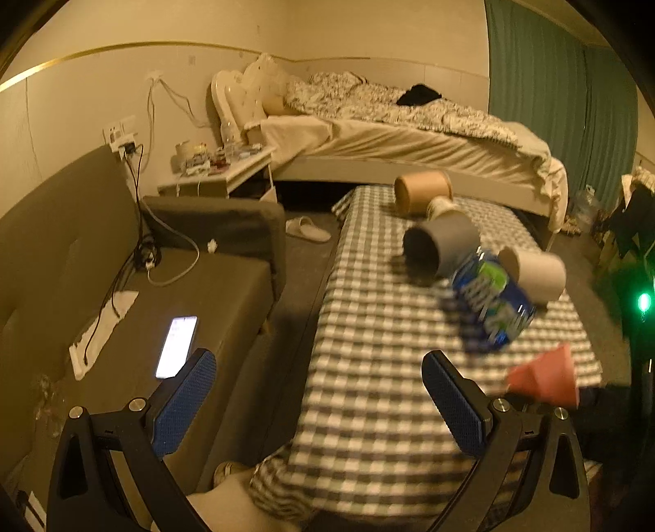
<question>Check which of the spot at x=164, y=97 and the spot at x=416, y=306 is farther from the camera.
A) the spot at x=416, y=306
B) the spot at x=164, y=97</question>
<answer>B</answer>
<question>How far does the spot at x=529, y=280 sit from the spot at x=296, y=490?
A) 33 cm
B) 15 cm</question>
<answer>A</answer>
<question>Which of the spot at x=299, y=474 or the spot at x=230, y=227 is the shorter distance from the camera?
A) the spot at x=299, y=474
B) the spot at x=230, y=227</question>
<answer>A</answer>
<question>The spot at x=529, y=280 and the spot at x=296, y=490: which of them is farther from the lens?
A) the spot at x=529, y=280
B) the spot at x=296, y=490</question>
<answer>A</answer>
<question>Roughly how far is the spot at x=299, y=474 from the spot at x=416, y=306 in the actual scene?
A) 34 cm
B) 52 cm
C) 22 cm</question>
<answer>C</answer>
<question>depth of the spot at x=468, y=387
A) 8 cm
B) 4 cm</question>
<answer>A</answer>
